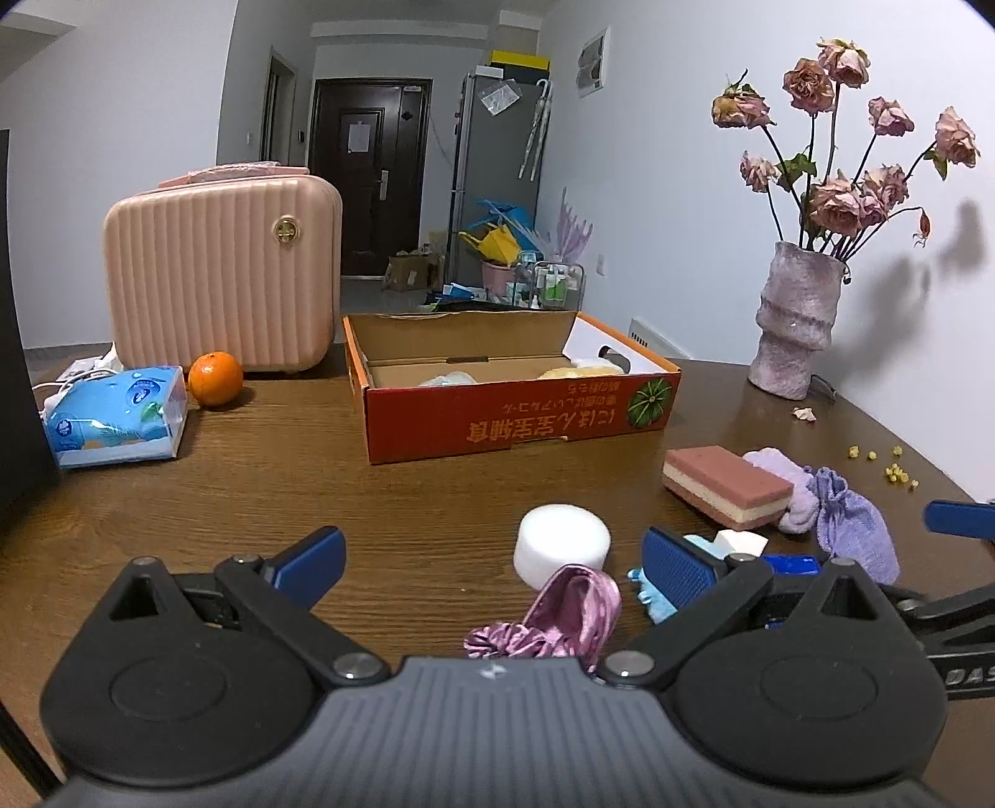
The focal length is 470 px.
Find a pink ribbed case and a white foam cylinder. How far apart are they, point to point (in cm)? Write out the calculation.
Pink ribbed case: pixel (224, 280), depth ≈ 44.2 cm
White foam cylinder: pixel (563, 541), depth ≈ 27.7 cm
Difference in the image plane ≈ 41.5 cm
Depth difference = 44.2 - 27.7 = 16.5 cm
Distance = √(difference in the image plane² + depth difference²) = √(41.5² + 16.5²) = 44.7 cm
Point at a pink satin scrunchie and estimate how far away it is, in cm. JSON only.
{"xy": [559, 622], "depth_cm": 21.0}
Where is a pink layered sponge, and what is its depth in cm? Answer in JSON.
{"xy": [724, 485], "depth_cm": 32.5}
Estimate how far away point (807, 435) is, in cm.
53.2
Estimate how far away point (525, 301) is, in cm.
226.2
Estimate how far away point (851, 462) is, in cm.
47.2
